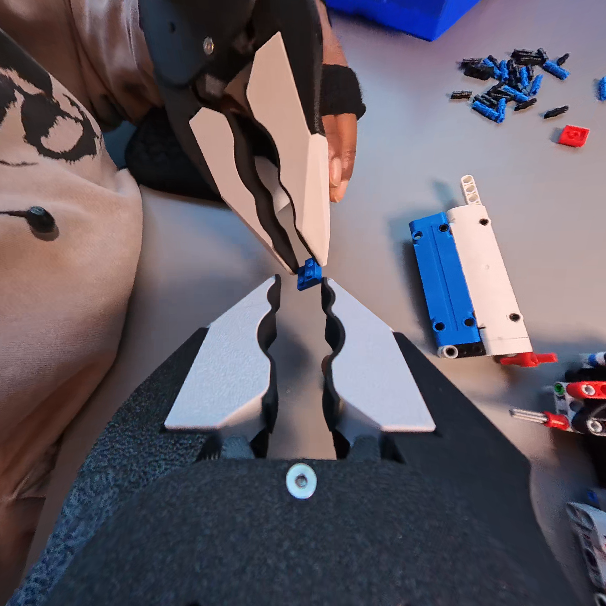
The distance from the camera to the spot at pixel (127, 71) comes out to 8.7 inches.
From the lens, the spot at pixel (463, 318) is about 6.0 inches away.
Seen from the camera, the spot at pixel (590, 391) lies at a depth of 4.8 inches.
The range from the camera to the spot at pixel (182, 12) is 4.6 inches.
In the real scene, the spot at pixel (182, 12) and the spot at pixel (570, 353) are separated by 10.7 inches, point to point.
